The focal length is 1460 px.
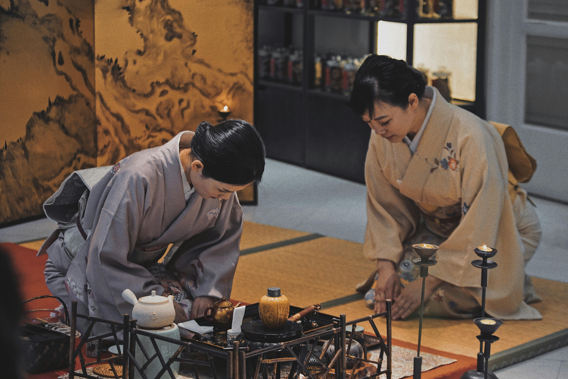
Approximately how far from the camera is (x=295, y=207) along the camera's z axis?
31.6 ft

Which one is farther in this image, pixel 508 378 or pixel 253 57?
pixel 253 57

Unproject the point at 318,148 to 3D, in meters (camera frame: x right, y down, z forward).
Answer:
(0.28, -0.33, 11.77)

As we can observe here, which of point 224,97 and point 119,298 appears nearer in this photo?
point 119,298

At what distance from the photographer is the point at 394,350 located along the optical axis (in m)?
5.03

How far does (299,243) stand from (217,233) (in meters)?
2.79

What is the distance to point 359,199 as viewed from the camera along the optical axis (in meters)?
10.1

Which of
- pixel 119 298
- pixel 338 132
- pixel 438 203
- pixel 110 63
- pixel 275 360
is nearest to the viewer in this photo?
pixel 275 360

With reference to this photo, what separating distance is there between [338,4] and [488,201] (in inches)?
225

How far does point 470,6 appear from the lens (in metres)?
9.94

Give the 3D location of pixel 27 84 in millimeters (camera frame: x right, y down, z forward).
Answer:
(-1476, -606, 8390)

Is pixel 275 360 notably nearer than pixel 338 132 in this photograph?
Yes

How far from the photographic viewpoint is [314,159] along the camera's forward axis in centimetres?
1190

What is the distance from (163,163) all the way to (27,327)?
0.68m

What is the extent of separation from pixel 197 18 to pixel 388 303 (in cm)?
540

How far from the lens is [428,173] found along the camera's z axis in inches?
228

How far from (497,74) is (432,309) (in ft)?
15.2

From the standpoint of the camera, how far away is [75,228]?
17.1 ft

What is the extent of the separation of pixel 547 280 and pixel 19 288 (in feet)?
18.7

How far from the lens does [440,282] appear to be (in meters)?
5.81

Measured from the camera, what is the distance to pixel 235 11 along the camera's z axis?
9266mm

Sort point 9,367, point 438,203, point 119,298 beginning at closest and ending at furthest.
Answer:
point 9,367
point 119,298
point 438,203

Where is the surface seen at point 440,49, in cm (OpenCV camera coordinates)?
(109, -98, 1023)
